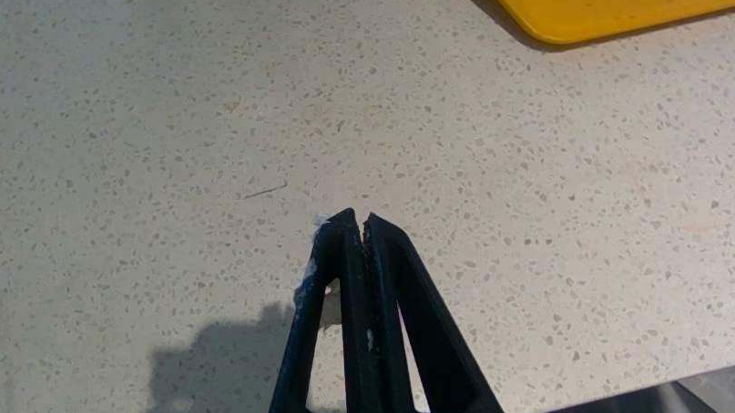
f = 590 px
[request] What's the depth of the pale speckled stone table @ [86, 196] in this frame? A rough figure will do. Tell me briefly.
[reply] The depth is 33 cm.
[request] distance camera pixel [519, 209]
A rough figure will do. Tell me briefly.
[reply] It's about 34 cm away.
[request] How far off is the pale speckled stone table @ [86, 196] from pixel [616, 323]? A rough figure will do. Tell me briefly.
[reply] My estimate is 30 cm.
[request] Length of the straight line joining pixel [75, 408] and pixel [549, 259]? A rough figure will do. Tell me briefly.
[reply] Best guess: 27 cm.
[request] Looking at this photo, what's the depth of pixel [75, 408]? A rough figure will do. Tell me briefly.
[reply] Maybe 29 cm.
